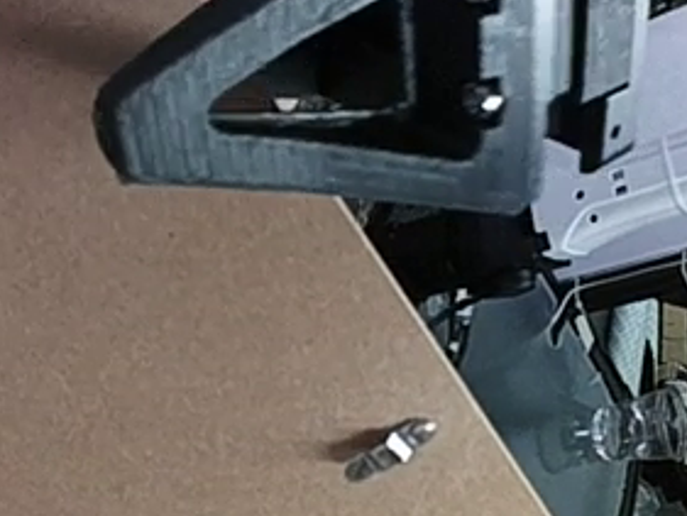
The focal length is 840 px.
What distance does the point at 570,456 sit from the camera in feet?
2.85

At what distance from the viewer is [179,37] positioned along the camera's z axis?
124mm

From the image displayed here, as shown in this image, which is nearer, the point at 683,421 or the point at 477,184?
the point at 477,184

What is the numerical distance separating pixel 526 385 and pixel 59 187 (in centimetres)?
71.0

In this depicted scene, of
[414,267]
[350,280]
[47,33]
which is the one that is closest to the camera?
[47,33]

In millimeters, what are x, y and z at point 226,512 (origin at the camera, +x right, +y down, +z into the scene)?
(-30, 67, 213)

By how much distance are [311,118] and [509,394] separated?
684mm

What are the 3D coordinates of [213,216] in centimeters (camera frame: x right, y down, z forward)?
(-2.7, -0.8, 17.1)

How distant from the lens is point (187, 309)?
182 millimetres

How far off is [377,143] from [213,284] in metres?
0.05

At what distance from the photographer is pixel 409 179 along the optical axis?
149 mm

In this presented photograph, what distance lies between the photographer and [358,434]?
202 millimetres

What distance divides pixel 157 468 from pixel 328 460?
0.141 feet

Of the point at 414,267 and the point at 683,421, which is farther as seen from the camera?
the point at 683,421

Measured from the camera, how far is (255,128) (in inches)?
5.32

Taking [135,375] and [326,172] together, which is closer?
[326,172]

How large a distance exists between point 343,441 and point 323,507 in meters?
0.02

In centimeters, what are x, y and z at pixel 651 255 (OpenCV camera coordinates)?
(32.5, 0.3, 85.1)

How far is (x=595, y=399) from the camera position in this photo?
955 mm

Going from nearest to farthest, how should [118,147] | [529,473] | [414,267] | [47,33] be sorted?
[118,147], [47,33], [414,267], [529,473]

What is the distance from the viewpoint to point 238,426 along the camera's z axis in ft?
0.65

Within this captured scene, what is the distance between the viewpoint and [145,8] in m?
0.15

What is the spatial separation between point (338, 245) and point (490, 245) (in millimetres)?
422
